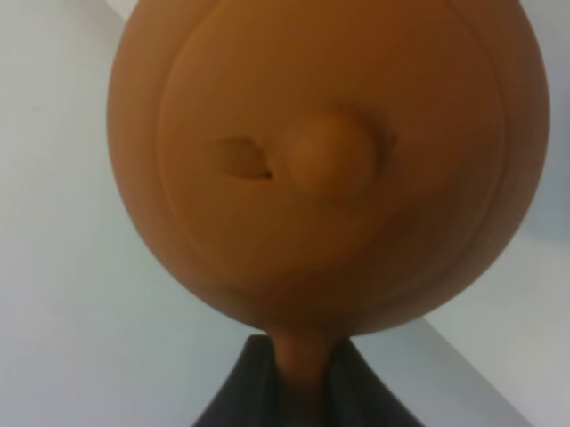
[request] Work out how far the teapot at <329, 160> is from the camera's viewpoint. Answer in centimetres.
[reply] 8.7 cm.
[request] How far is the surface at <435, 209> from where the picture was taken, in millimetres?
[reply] 96 mm.
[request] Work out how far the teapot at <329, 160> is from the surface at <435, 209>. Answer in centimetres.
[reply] 2.3 cm.
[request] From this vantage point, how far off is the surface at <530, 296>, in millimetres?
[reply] 223 mm.
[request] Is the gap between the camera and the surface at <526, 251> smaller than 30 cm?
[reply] Yep.
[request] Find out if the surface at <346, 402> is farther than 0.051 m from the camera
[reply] Yep.
